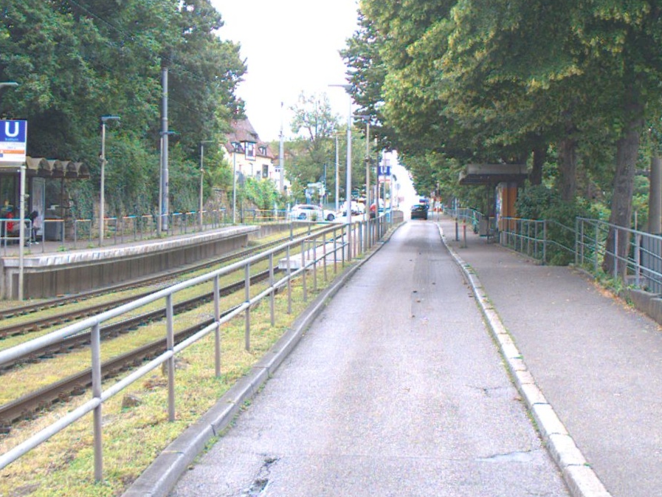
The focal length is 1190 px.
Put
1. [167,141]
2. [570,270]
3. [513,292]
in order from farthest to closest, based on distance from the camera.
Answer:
[167,141]
[570,270]
[513,292]

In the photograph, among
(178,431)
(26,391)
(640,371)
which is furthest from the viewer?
(26,391)

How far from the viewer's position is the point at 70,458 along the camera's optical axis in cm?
835

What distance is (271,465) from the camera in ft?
25.1

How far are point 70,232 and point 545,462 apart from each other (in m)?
38.2

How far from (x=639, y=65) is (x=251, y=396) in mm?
12281

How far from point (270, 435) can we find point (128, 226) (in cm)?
4503

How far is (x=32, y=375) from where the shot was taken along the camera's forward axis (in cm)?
1528

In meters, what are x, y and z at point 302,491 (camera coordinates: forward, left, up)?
(7.00, 0.17, -1.35)

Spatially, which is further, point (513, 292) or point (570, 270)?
point (570, 270)

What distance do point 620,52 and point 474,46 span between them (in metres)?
2.38

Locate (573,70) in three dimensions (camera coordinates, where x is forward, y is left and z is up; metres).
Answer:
(19.33, -3.89, 2.73)

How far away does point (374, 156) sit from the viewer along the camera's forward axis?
47250 millimetres

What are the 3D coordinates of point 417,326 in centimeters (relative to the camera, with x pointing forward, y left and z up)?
(1583, -113, -97)

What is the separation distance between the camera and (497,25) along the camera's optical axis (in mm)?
19327

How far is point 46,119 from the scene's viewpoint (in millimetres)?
44259

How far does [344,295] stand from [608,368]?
384 inches

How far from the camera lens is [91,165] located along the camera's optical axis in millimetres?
47717

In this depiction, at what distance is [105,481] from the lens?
6.70m

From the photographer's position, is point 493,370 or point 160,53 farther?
point 160,53

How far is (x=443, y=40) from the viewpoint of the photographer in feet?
67.5

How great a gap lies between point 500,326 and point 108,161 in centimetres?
3632

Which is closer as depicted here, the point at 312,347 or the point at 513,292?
the point at 312,347
